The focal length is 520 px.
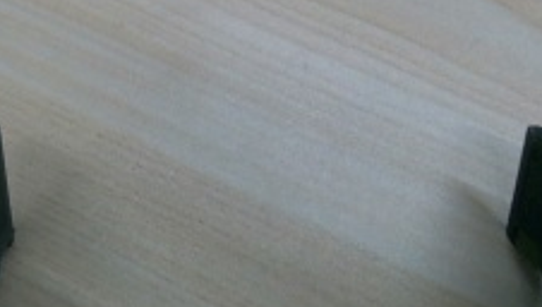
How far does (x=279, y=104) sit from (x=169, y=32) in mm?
30

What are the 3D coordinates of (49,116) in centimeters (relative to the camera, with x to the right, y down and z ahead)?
(-4.6, -0.8, 10.4)

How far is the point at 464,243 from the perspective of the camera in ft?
0.338

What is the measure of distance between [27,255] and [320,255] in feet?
0.177

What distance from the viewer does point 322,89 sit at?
0.112m

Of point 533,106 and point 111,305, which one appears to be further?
point 533,106

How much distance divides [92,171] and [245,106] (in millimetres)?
34

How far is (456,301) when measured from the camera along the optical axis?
0.325ft

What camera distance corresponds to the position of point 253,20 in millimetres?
117

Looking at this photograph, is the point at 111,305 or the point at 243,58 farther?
the point at 243,58

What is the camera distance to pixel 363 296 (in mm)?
98

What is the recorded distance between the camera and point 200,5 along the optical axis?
0.117 meters

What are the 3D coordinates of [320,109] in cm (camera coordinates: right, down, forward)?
(1.0, -0.9, 11.0)

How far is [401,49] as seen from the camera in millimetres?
118

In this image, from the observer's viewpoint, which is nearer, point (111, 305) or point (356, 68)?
point (111, 305)

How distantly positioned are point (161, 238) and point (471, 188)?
6.1 cm

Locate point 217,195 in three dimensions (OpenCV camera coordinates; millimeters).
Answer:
(-11, 8, 102)

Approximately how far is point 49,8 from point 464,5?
9.6cm

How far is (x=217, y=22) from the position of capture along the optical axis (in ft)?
0.380

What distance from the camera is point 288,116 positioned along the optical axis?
109mm
